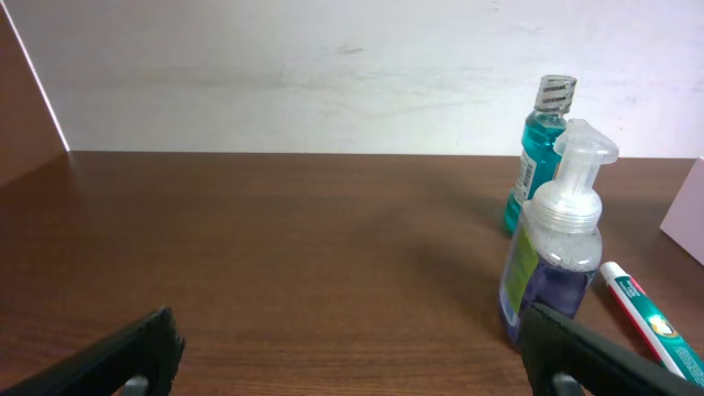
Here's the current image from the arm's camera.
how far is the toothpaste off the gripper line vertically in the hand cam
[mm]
Around 144 mm down, I think.
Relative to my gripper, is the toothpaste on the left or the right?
right
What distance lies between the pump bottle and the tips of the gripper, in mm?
My estimate: 195 mm.
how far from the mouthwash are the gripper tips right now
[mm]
About 334 mm straight-line.
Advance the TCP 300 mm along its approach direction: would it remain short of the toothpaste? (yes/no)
no
